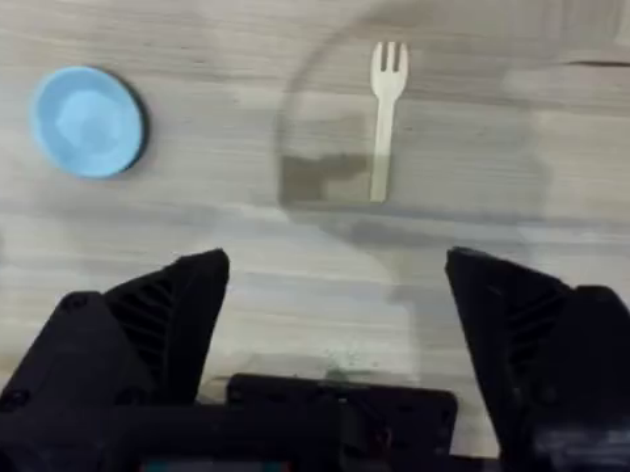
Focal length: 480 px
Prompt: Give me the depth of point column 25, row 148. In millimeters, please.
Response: Approximately 371 millimetres.

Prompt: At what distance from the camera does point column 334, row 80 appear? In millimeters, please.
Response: Approximately 337 millimetres.

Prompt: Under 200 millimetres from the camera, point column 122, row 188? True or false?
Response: False.

